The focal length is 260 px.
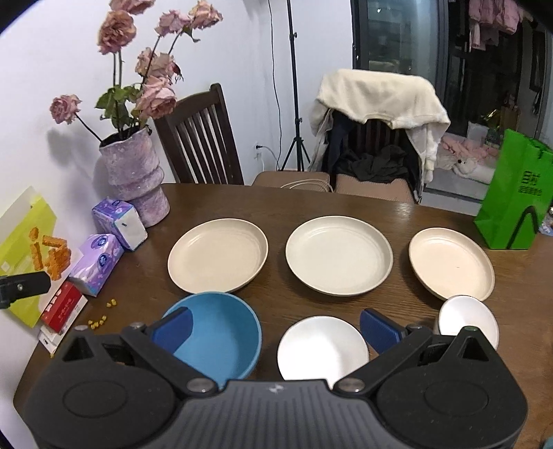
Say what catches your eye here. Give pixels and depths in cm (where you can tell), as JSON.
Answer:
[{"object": "blue bowl", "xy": [221, 332], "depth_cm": 38.2}, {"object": "red box", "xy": [61, 307], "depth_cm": 37.7}, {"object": "white bowl", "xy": [323, 347], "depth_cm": 34.7}, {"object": "green bag", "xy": [515, 193]}]

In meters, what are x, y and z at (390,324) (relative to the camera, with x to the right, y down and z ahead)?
(0.050, 0.033, 0.102)

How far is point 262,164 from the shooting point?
5.555 feet

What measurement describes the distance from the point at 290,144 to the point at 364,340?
1655 millimetres

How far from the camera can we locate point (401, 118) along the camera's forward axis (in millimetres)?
1040

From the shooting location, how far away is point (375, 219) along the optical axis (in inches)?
22.59

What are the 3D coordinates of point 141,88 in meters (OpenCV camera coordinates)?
(-0.242, -0.286, 0.344)

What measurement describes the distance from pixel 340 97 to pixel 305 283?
101.4 centimetres

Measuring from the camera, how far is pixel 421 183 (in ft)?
4.070

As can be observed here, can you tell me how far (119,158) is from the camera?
18.29 inches

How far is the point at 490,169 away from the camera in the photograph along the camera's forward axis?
203.3 centimetres

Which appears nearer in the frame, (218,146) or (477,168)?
(218,146)

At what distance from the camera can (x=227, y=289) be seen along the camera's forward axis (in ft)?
1.505

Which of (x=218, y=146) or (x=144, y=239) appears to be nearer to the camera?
(x=144, y=239)

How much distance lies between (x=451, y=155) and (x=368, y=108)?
2.118m

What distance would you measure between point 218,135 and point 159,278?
2.626 ft

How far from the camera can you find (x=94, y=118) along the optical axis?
47.4 cm

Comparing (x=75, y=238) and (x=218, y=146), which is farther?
(x=218, y=146)
